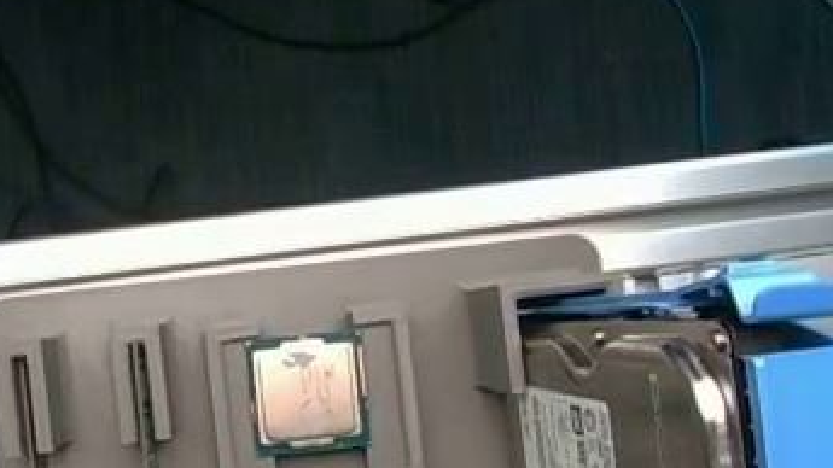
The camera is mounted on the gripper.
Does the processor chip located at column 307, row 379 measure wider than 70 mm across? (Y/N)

N

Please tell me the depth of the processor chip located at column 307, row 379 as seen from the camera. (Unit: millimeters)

The processor chip located at column 307, row 379 sits about 305 mm away.

